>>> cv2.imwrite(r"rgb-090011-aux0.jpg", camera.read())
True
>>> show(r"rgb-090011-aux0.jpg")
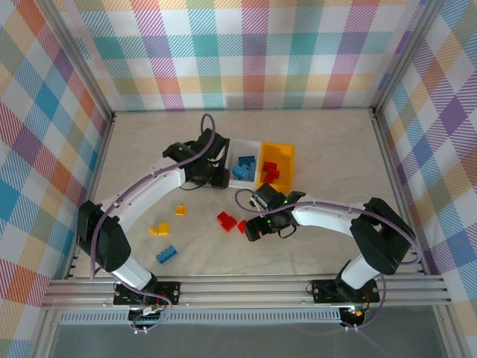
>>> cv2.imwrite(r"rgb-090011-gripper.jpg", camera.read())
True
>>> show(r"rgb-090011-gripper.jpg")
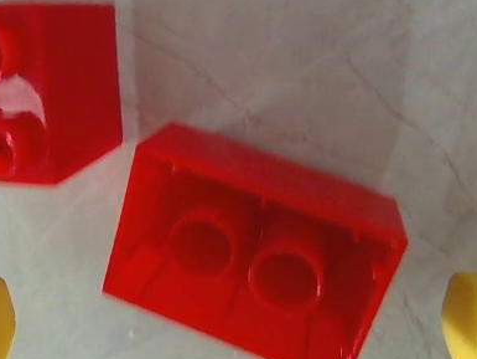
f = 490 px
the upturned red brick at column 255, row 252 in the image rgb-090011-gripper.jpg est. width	4.7 cm
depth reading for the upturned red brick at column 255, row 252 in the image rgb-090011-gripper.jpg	8.7 cm
